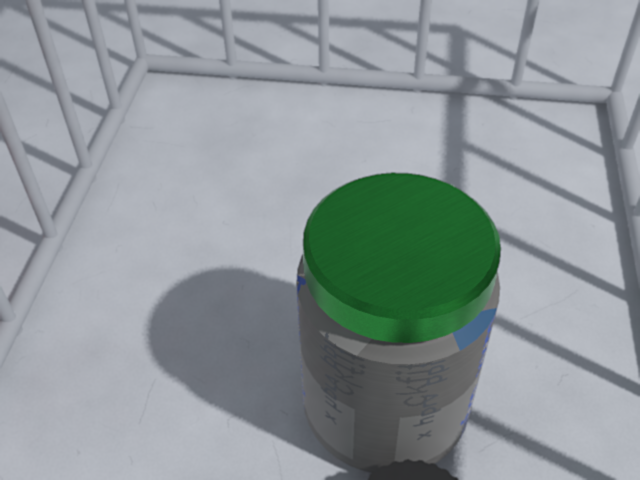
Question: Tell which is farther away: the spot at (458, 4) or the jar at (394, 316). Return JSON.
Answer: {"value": "spot at (458, 4)"}

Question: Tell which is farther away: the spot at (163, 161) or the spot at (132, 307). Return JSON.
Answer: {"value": "spot at (163, 161)"}

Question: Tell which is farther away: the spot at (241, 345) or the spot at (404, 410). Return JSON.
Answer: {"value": "spot at (241, 345)"}

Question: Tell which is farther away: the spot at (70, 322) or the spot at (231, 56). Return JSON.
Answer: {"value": "spot at (231, 56)"}

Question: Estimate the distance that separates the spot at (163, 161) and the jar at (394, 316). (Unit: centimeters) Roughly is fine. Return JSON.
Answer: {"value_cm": 22}

